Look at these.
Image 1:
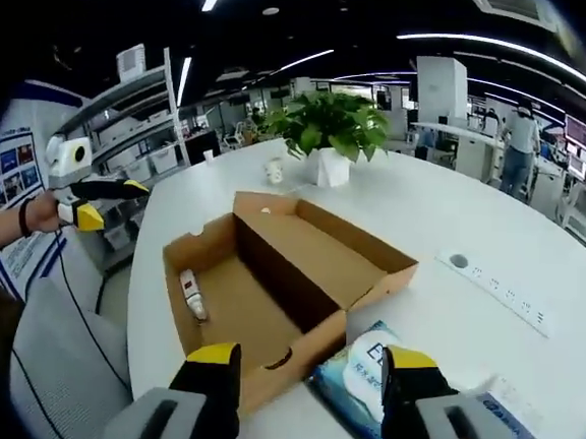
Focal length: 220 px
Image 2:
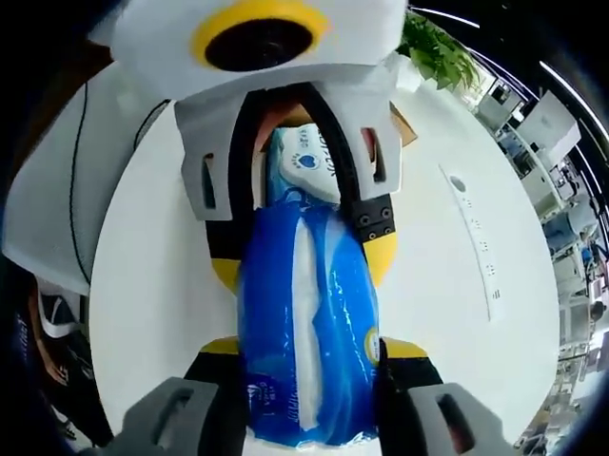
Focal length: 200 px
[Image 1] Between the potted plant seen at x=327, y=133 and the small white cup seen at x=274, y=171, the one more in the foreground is the potted plant.
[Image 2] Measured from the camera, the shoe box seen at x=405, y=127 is 21.8 cm away.
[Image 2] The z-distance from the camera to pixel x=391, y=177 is 8.5 cm.
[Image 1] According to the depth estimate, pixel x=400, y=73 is 417.8 cm from the camera.
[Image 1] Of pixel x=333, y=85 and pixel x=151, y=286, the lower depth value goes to pixel x=151, y=286.
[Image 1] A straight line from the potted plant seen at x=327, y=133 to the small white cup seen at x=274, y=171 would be 24.5 cm long.
